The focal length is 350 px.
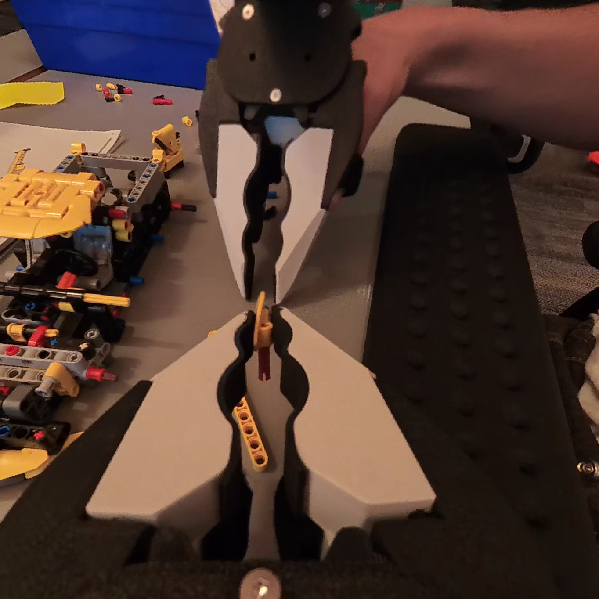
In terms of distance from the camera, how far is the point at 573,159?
2.118 metres

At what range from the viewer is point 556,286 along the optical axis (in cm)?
137.7

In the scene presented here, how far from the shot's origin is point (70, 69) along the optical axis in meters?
0.521

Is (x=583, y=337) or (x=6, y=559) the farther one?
(x=583, y=337)

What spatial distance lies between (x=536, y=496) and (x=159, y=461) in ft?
0.521

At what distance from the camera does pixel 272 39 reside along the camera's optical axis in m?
0.205

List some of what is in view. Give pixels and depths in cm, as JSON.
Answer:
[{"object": "blue bin", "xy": [120, 24], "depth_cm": 46.4}, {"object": "red pin", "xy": [263, 361], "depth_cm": 13.7}, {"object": "black perforated mat", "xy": [454, 288], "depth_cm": 23.6}, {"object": "long yellow holed beam", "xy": [251, 434], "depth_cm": 16.7}]

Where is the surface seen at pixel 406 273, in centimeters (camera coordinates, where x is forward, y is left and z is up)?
(24.5, -6.9, 1.4)

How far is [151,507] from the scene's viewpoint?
0.057 metres

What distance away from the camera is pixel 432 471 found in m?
0.069

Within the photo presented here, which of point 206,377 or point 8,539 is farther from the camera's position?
point 206,377

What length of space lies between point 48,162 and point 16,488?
0.320 m

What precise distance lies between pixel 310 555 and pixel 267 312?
10.5 cm

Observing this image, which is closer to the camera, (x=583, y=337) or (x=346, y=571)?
(x=346, y=571)

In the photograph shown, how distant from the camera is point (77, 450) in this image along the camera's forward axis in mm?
68

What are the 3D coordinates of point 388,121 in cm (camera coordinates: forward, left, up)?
(46.7, -10.3, 20.6)

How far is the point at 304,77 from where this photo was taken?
0.669 ft

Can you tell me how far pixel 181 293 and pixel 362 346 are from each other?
0.127 metres
